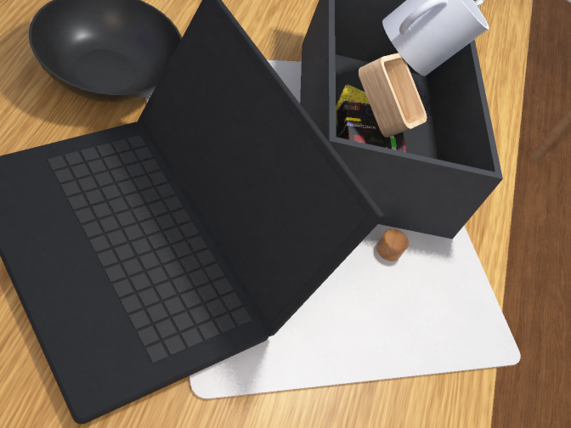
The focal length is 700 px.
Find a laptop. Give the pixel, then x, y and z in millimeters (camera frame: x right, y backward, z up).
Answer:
[173, 223], at (-121, -748, -11)

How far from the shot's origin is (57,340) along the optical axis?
2.089ft

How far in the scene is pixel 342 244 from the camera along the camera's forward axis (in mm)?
625

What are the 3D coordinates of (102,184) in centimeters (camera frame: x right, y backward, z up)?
(-20.0, -75.2, 3.2)

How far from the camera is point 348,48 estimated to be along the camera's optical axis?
3.291 feet

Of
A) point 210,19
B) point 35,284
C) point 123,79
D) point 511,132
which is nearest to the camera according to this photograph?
point 35,284

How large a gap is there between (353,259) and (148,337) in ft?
0.86

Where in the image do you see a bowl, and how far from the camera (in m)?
[104,47], 0.889 m

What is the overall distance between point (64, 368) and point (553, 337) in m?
1.33

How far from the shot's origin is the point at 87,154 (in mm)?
771

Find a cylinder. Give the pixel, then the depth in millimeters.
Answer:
(392, 244), 800 millimeters

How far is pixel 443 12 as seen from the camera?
82.3 cm

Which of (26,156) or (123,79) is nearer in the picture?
(26,156)

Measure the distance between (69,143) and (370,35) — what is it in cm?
45.3

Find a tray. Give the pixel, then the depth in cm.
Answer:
(387, 97), 81.8 cm

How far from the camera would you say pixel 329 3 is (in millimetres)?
879

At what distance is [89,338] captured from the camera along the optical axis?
2.123ft

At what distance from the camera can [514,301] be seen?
5.540 ft

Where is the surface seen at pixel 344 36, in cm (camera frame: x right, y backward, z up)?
(8.3, -98.7, 25.0)

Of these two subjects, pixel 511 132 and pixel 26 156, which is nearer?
pixel 26 156

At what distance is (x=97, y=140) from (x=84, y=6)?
20.4cm
